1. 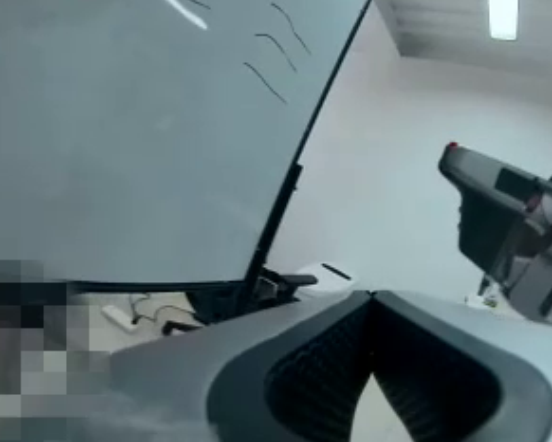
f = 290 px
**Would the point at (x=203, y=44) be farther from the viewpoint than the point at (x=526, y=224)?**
Yes

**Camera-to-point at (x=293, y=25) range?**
19.6 inches

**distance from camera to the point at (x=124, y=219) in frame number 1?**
18.0 inches

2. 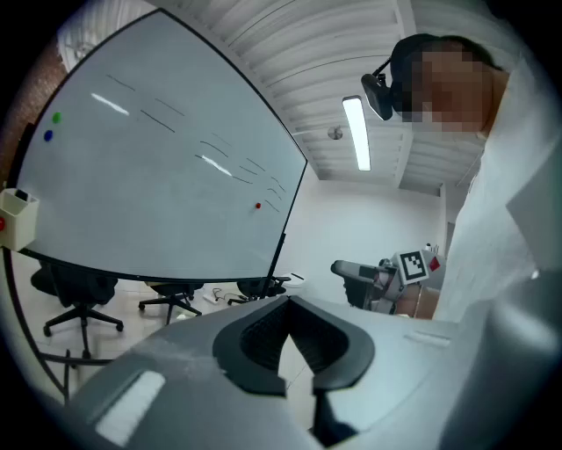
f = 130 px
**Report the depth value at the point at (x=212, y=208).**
18.6 inches

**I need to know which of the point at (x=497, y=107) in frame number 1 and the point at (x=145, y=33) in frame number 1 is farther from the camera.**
The point at (x=497, y=107) in frame number 1

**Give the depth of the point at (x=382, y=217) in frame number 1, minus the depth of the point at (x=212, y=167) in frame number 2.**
70.3 inches

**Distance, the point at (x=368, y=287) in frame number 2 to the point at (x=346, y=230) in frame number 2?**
91.2 inches

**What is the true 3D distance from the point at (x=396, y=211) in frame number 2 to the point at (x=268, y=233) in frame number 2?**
100.0 inches

